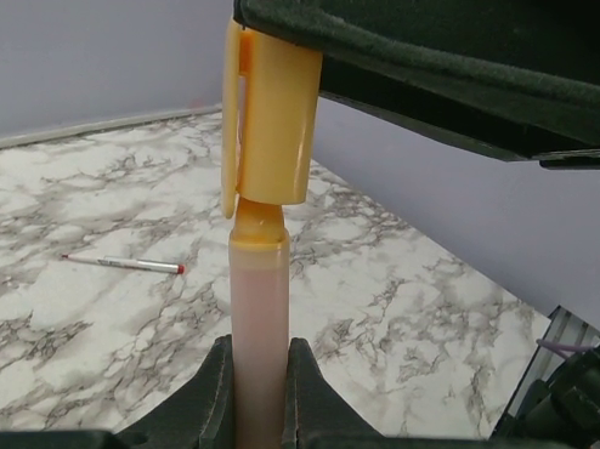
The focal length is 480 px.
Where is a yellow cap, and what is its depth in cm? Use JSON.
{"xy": [279, 70], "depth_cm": 8.8}
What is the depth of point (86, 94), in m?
0.74
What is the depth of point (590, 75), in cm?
8.5
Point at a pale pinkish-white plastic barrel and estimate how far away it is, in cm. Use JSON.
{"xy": [258, 272], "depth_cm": 10.6}
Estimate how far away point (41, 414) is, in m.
0.40
